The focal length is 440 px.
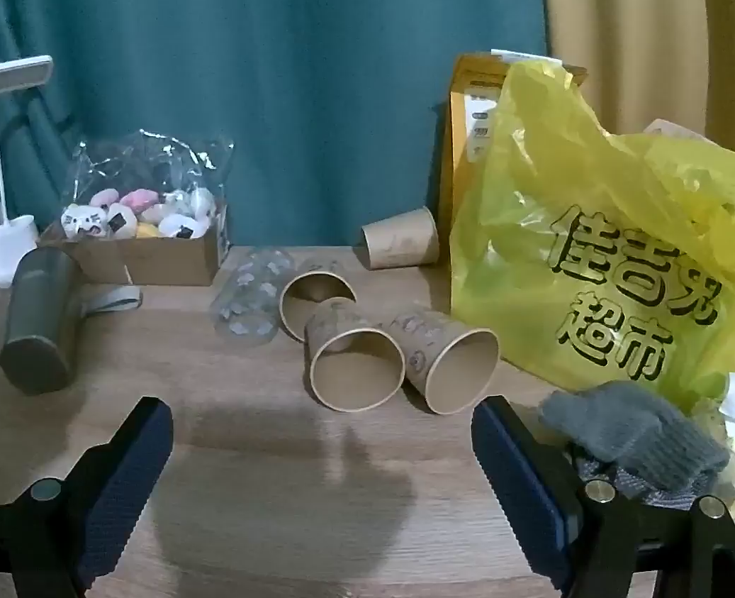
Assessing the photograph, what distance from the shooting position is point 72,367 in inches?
13.02

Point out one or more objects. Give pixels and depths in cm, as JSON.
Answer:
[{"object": "grey glove", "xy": [633, 434], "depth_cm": 22.9}, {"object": "yellow plastic bag", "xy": [612, 271], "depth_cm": 31.7}, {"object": "wooden table", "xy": [272, 498], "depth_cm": 25.9}]

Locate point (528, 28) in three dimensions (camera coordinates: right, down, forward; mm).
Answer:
(207, -326, 433)

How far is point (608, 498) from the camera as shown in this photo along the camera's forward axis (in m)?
0.071

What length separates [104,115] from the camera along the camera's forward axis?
46.6 centimetres

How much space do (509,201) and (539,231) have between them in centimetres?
3.6

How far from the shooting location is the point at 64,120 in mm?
464

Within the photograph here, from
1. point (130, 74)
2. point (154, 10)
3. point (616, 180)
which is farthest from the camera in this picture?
point (130, 74)

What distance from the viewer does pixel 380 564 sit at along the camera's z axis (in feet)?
0.726

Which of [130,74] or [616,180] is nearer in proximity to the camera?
[616,180]

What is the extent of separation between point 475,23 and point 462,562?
0.517 metres

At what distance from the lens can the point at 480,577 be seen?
0.211 m

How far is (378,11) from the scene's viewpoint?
40.4cm

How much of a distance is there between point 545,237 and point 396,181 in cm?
23.0

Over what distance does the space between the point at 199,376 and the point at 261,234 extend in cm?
28.8

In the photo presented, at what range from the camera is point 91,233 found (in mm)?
439

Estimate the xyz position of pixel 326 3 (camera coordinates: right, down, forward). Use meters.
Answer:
(-0.039, -0.335, 0.411)

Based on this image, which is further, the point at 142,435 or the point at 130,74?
the point at 130,74
